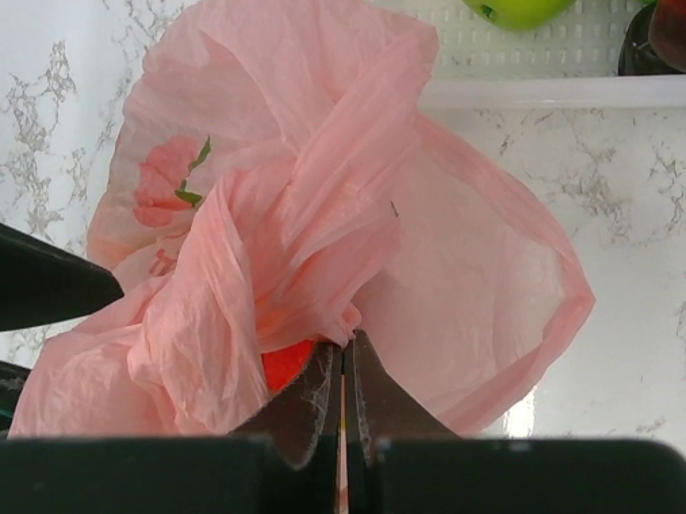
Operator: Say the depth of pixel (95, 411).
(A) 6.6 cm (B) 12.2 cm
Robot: B
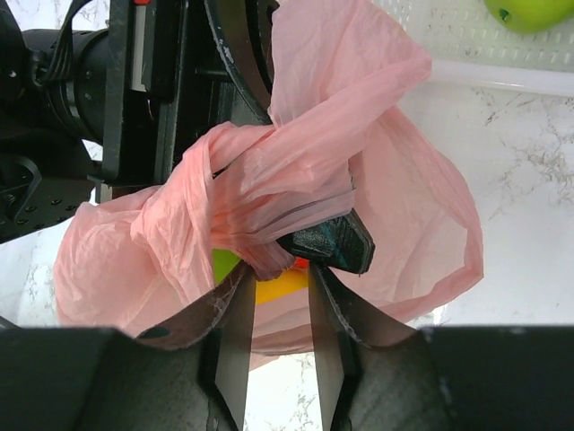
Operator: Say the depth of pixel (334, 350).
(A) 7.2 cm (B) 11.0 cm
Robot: A
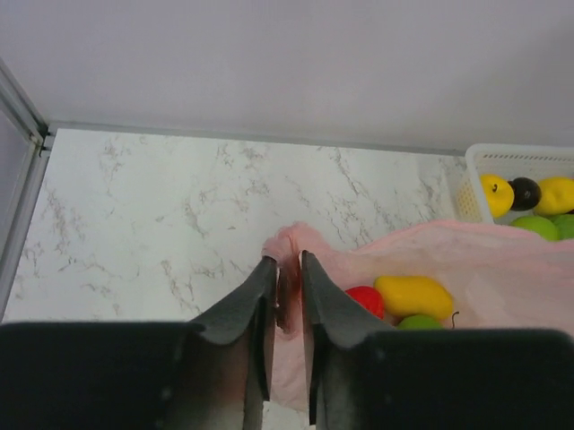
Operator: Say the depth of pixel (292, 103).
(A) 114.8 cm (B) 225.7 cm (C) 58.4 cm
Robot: C
